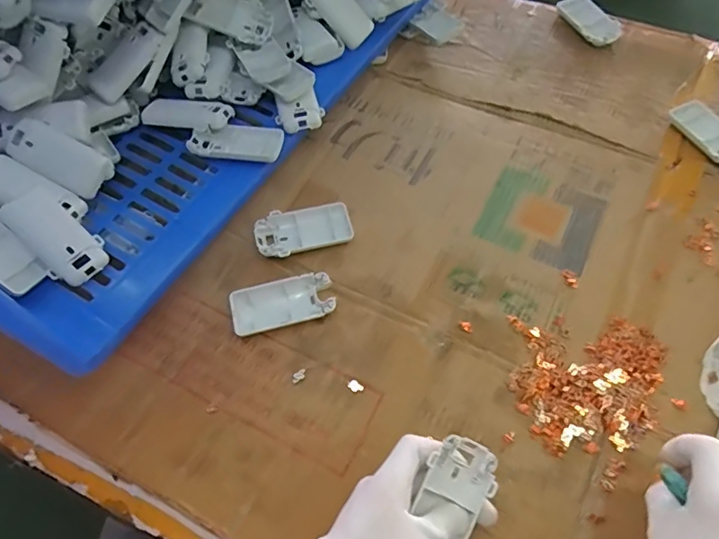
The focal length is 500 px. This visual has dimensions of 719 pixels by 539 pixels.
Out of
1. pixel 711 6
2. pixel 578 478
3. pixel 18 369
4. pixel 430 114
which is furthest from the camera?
pixel 711 6

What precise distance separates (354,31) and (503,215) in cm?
28.3

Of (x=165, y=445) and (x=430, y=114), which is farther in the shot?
(x=430, y=114)

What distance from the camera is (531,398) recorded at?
16.89 inches

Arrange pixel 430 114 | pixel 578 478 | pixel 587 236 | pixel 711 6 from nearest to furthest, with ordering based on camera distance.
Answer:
pixel 578 478, pixel 587 236, pixel 430 114, pixel 711 6

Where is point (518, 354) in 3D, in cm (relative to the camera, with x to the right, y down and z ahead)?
(14.2, 7.6, 44.9)

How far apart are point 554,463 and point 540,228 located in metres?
0.22

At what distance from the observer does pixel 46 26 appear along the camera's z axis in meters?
0.47

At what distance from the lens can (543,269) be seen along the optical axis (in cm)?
48.8

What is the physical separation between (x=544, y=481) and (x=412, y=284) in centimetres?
20.1

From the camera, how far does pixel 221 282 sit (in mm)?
485

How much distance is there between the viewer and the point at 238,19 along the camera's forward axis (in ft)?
1.82

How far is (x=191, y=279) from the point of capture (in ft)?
1.60

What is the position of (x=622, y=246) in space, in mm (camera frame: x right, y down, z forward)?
(260, -23, 494)

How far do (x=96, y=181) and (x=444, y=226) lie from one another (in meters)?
0.34

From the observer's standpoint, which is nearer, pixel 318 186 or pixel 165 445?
pixel 165 445

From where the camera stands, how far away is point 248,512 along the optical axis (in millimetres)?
398

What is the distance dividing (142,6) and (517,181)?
441 millimetres

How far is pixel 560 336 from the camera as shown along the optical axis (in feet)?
1.50

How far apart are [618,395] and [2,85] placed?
0.61 meters

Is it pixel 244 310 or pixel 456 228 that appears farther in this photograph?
pixel 456 228

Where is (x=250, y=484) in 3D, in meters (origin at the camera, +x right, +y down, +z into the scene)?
(-0.089, 0.175, 0.407)

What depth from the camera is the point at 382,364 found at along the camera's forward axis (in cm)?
45.1
